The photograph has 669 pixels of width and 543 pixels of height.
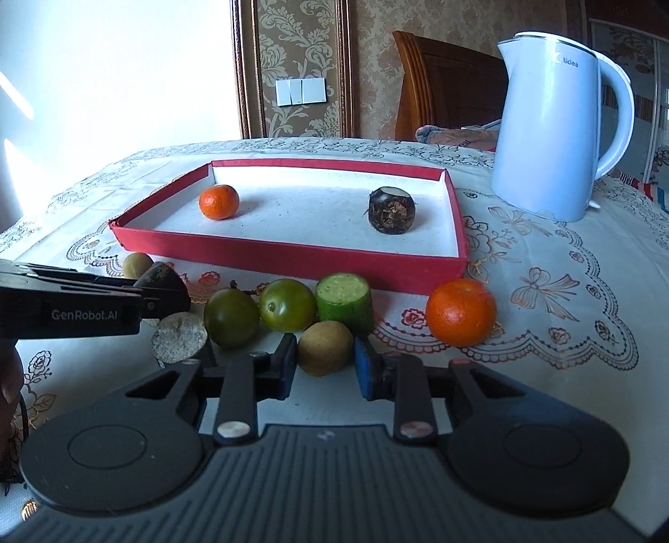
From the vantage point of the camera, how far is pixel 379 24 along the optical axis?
3.125 feet

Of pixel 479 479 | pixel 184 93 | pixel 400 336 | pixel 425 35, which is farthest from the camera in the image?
pixel 425 35

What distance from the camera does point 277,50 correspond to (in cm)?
82.8

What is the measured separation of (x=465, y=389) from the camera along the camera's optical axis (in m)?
0.070

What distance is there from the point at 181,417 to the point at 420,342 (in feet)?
0.487

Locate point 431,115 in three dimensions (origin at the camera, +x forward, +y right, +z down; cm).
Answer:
(109.7, 42.5, -59.2)

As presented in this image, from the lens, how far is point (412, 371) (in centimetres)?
8.3

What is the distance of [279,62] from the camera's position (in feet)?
2.797

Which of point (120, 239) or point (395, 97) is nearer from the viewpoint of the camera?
point (120, 239)

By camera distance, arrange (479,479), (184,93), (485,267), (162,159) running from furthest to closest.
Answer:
(184,93), (162,159), (485,267), (479,479)

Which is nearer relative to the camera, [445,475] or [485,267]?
[445,475]

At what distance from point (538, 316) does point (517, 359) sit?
4.8 centimetres

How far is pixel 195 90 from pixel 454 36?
1.202 metres

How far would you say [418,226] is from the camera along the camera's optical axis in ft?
0.951

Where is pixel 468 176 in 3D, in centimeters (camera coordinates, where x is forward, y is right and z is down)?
(42.3, 21.7, -13.1)

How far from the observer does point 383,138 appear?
1.227 metres

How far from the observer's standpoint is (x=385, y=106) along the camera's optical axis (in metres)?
1.154

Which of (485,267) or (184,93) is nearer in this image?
(485,267)

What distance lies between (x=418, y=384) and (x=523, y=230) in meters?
0.285

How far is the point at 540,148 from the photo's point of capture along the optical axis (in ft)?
0.949

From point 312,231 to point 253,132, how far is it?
78.9 centimetres

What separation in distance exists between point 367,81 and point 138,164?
89.4 centimetres

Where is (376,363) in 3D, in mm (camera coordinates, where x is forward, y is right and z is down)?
(100, 17, 33)
